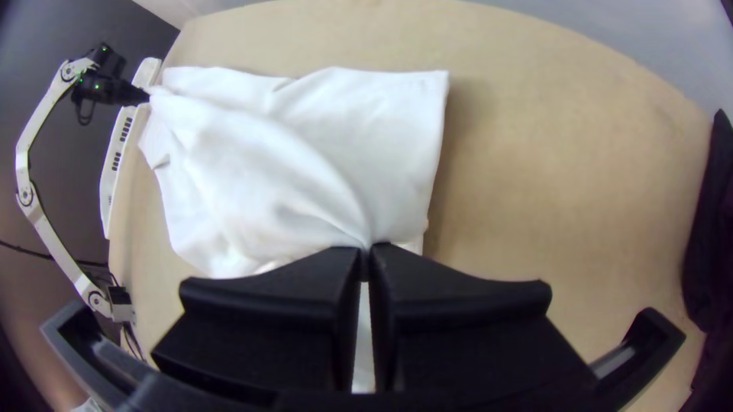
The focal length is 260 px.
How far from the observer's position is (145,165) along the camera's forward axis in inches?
14.99

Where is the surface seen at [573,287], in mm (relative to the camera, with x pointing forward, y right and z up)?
(119, 133, -73)

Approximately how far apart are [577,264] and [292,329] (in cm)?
17.4

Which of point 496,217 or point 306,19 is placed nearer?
point 496,217

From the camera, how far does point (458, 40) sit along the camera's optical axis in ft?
0.605

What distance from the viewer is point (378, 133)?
156 millimetres

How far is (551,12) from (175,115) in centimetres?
46.3

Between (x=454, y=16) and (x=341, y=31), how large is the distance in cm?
11.1

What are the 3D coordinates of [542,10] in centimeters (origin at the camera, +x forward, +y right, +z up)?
(18.6, 18.2, 17.2)

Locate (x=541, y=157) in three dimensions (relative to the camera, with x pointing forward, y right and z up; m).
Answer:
(0.145, 0.115, 0.012)

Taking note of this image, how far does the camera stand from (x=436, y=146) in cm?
14.3

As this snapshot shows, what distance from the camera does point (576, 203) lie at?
130 mm

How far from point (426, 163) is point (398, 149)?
1.8 cm

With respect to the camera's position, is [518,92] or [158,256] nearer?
[518,92]

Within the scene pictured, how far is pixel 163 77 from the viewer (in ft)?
1.280

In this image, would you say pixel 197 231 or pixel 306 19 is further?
pixel 306 19

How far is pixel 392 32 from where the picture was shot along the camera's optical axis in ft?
0.690

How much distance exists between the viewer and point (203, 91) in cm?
28.8

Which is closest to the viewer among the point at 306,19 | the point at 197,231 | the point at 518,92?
the point at 518,92

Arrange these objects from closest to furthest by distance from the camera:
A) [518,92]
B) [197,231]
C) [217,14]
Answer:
[518,92] → [197,231] → [217,14]

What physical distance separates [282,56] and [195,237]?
0.688 ft

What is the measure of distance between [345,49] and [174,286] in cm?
37.5

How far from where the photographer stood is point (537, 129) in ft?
0.490
